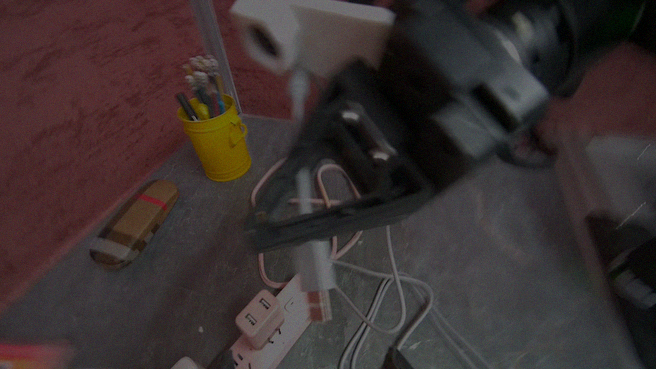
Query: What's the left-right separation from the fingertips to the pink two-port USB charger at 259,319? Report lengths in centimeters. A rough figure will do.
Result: Left by 5 centimetres.
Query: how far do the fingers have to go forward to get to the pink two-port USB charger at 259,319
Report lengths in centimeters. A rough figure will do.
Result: Roughly 11 centimetres.
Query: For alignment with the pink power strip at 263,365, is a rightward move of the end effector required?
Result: No.
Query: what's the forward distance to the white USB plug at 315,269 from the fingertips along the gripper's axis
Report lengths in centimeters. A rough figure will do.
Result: Roughly 3 centimetres.
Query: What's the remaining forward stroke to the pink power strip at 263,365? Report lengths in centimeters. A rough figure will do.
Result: Roughly 10 centimetres.
